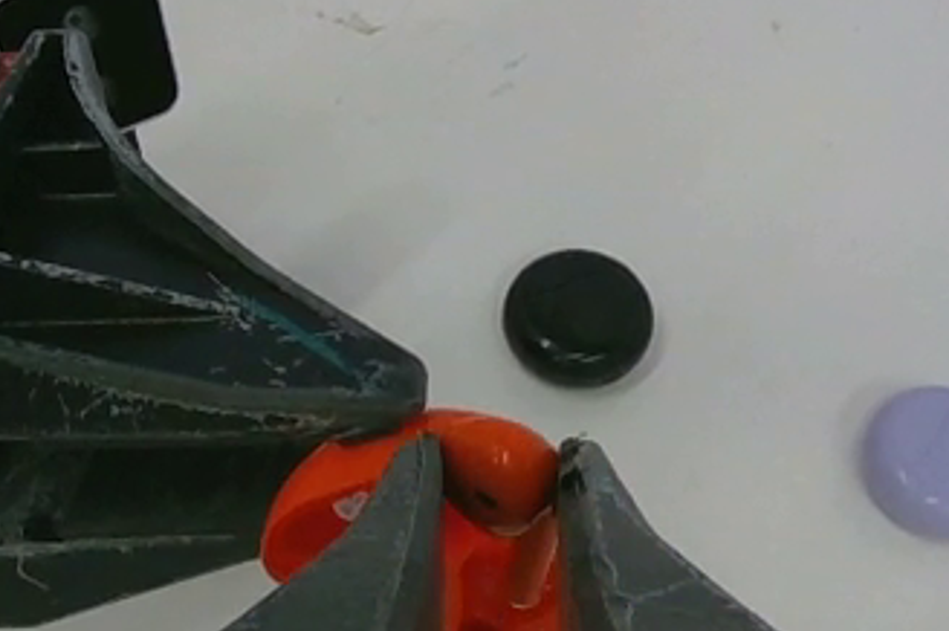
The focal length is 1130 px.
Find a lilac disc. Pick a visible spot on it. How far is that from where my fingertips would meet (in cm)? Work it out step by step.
Where the fingertips would meet: pixel (506, 461), depth: about 14.9 cm
Lilac disc: pixel (941, 458), depth: about 33.8 cm
Ahead = object depth - fingertip depth = 33.8 - 14.9 = 18.9 cm
Right of the fingertips: about 12.8 cm
Down from the fingertips: about 2.1 cm
Straight-line distance = sqrt(ahead^2 + right^2 + down^2) = sqrt(18.9^2 + 12.8^2 + 2.1^2) = 22.9 cm
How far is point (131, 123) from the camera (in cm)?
27.8
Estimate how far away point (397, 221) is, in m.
0.40
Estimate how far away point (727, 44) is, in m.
0.46
